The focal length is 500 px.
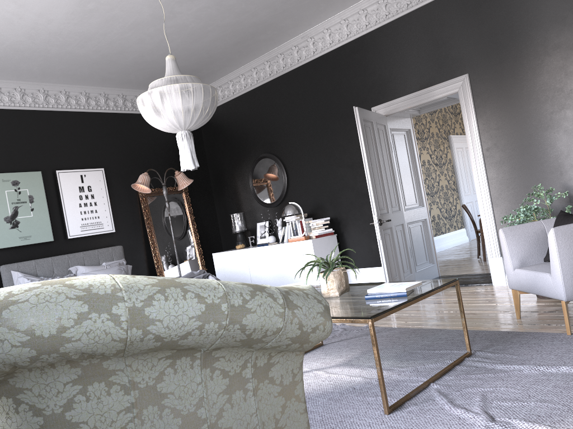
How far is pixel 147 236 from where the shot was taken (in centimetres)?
848

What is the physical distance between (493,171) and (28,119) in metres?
6.51

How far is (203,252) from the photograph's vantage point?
926 cm

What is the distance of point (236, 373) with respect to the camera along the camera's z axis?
5.37ft

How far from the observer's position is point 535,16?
207 inches

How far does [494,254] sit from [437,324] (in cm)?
177

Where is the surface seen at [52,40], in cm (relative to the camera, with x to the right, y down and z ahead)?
(-289, -227, 611)

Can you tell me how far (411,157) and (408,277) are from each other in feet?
5.99

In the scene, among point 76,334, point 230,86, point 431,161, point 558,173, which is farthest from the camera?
point 431,161

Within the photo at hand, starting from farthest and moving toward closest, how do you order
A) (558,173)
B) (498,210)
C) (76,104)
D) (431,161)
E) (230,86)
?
(431,161)
(230,86)
(76,104)
(498,210)
(558,173)

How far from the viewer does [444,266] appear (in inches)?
325

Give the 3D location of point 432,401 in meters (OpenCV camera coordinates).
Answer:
(0.84, 1.03, 2.86)

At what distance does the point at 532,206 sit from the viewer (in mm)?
4911

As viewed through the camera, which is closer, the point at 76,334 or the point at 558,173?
the point at 76,334

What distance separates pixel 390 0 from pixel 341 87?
4.31 ft

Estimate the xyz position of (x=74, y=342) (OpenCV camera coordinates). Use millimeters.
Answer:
(-506, 283, 1185)

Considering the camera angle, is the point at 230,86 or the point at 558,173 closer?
the point at 558,173

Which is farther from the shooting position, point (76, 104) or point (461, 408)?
point (76, 104)

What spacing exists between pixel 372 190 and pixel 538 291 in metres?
2.32

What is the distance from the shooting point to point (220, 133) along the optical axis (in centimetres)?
917

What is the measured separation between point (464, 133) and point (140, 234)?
8.26 m

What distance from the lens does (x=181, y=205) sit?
29.4 feet

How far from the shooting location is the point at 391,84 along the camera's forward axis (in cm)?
656
